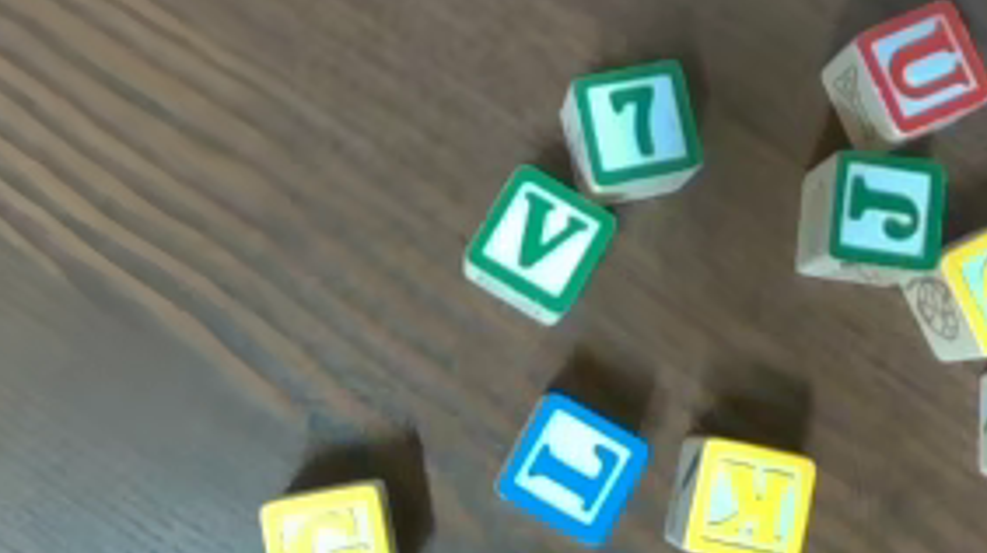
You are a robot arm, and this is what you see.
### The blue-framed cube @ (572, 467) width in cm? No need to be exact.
That'd be about 3 centimeters.

